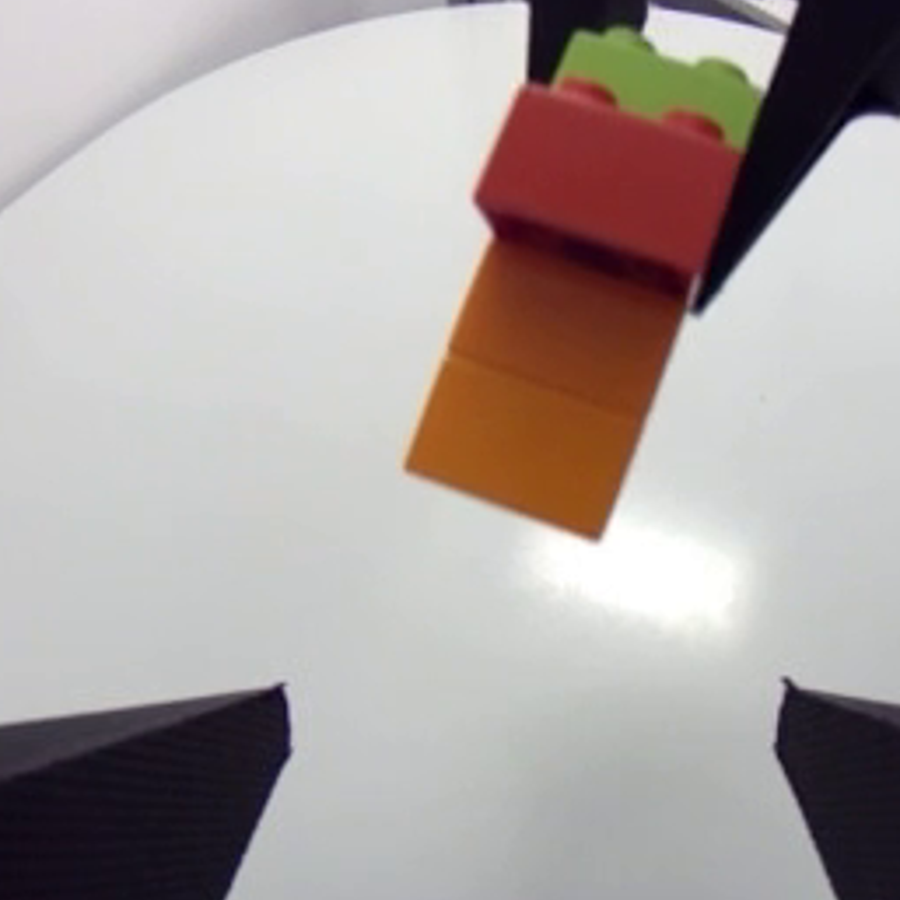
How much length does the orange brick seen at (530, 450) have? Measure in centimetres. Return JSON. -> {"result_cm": 3.1}
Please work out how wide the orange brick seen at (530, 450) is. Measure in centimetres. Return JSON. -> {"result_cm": 1.8}
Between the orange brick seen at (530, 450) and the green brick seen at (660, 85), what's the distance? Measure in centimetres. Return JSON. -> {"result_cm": 6.0}
